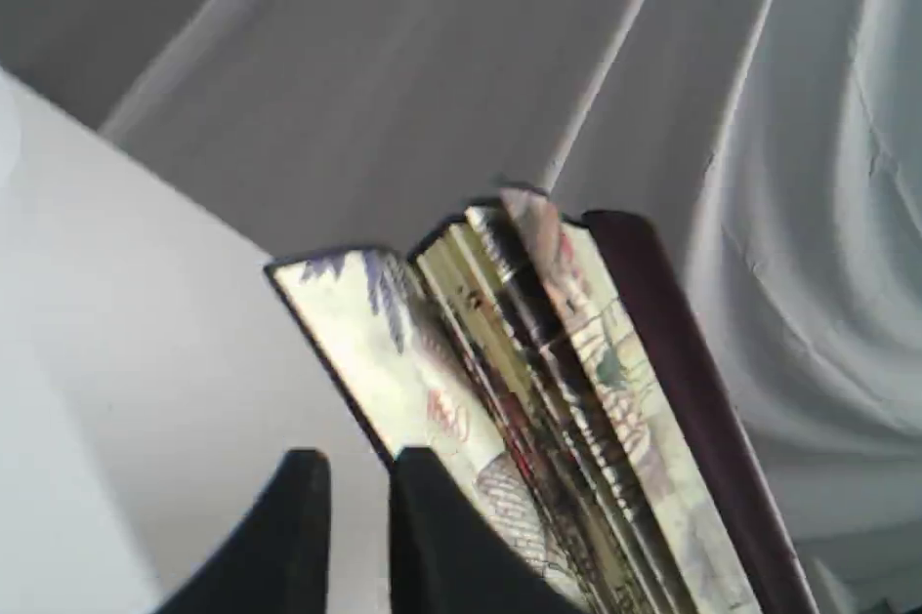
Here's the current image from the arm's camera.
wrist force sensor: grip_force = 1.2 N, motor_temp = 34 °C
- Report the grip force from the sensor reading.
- The grip force is 1.2 N.
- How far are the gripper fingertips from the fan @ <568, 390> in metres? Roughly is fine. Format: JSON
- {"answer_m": 0.16}
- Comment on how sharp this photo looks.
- The photo is rather soft and blurry, with little fine detail.
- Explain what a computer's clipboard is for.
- The clipboard temporarily holds copied or cut data so that it can be pasted elsewhere.
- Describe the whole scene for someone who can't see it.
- A partly opened folding fan with decorated panels and a dark maroon outer edge is seen over a plain white surface. Draped grey cloth fills the background. Two dark gripper fingers show at the bottom of the view.
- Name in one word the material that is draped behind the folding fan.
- Cloth
